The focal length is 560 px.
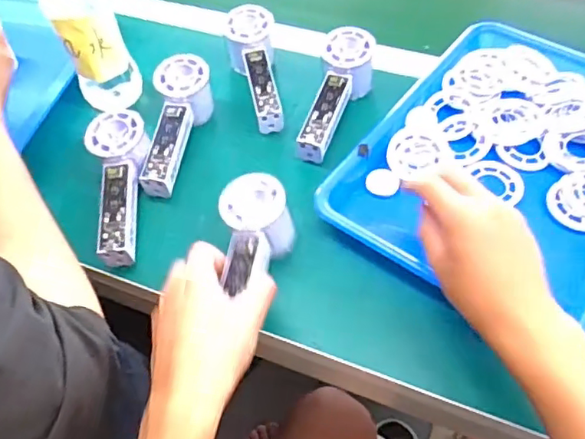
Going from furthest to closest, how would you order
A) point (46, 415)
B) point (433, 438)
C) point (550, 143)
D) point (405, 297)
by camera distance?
point (433, 438)
point (550, 143)
point (405, 297)
point (46, 415)

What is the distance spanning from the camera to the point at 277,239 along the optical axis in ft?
1.641

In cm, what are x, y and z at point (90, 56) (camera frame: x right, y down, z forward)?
(-20.6, -16.6, 57.0)

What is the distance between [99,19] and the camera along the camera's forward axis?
558 mm

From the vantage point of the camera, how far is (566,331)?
366mm

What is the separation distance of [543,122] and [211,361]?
40.5 cm

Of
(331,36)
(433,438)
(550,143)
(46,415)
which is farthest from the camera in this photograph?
(433,438)

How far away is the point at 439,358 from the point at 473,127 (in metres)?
0.240

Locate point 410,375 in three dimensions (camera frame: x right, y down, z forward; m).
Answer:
(0.094, 0.124, 0.445)

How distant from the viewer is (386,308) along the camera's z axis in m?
0.481

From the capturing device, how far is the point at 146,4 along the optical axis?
58.6cm

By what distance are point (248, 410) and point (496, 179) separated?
28.81 inches

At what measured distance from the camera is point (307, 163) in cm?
56.9

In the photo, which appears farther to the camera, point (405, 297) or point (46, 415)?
point (405, 297)

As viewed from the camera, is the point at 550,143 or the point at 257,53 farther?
the point at 257,53

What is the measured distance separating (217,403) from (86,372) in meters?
0.084

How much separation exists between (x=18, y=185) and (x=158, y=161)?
0.465 ft

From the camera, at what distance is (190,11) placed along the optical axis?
61.2cm

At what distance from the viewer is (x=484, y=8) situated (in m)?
1.288

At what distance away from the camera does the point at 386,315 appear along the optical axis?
1.568 ft

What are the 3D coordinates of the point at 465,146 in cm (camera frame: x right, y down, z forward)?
(17.0, -7.2, 55.1)

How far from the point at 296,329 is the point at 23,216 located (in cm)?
23.2

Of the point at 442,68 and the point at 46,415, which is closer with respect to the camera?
the point at 46,415
